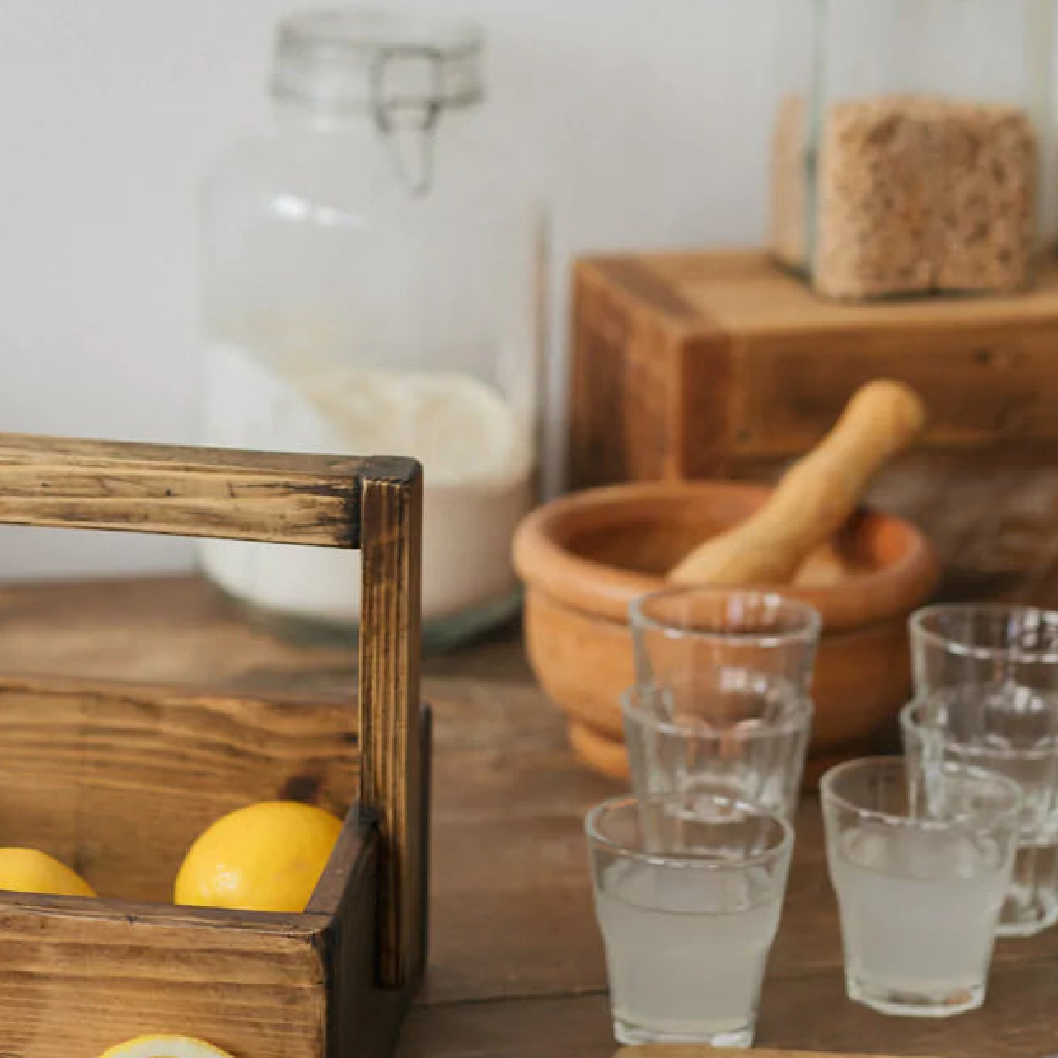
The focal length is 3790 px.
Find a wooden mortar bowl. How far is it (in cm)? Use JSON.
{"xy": [638, 559], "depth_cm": 151.2}
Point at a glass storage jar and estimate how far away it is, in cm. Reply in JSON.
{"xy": [378, 308], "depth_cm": 158.7}
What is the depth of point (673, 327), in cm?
152.4
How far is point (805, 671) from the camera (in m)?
1.376
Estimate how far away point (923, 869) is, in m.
1.246
